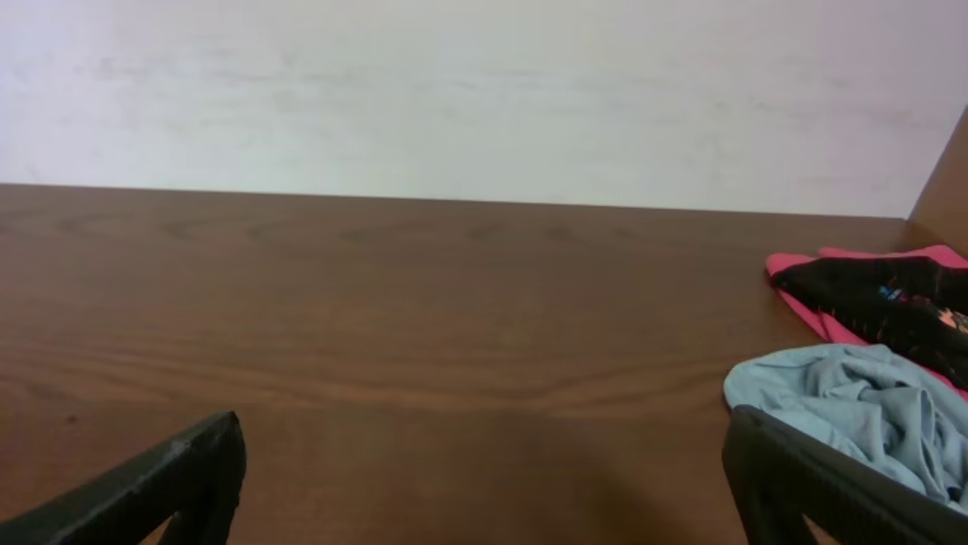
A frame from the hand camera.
Checking alignment with the light blue garment located at [849, 392]: does the arm go left or right?
Answer:
right
How much reach is still needed along the approach axis to get level with the light blue garment located at [849, 392]? A rough figure will do.
Answer:
around 17 centimetres
